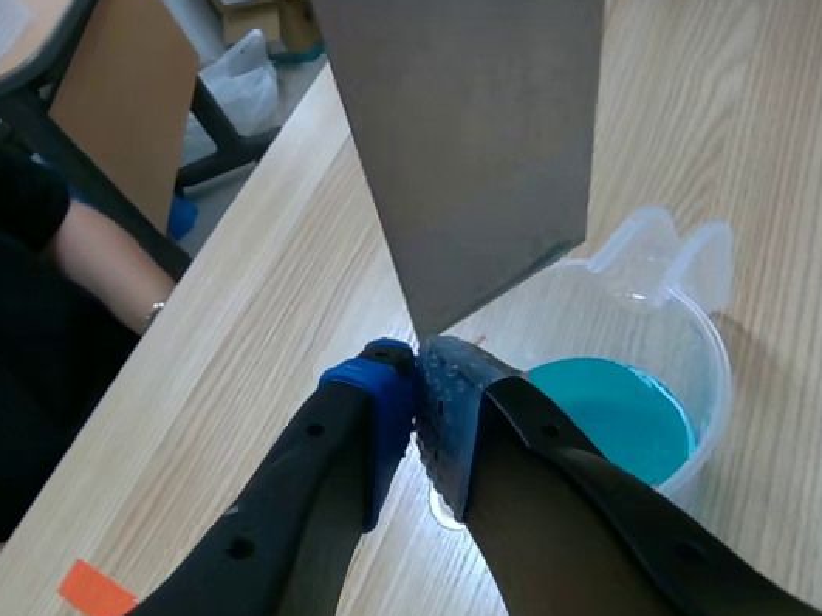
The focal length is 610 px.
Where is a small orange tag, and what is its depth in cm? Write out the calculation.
Position in the image: (92, 590)
Edges: (84, 613), (109, 578)
Apparent span = √((109 − 84)² + (613 − 578)²) = 43 px
Physical span ≈ 2.1 cm
Distance from the camera = focal length × physical span ÷ apparent span = 610 × 2.1 ÷ 43 = 29.8 cm
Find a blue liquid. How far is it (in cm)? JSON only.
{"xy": [632, 418], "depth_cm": 23.2}
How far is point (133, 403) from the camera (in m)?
0.39
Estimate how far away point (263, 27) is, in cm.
200.6
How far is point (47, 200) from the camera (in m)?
0.63
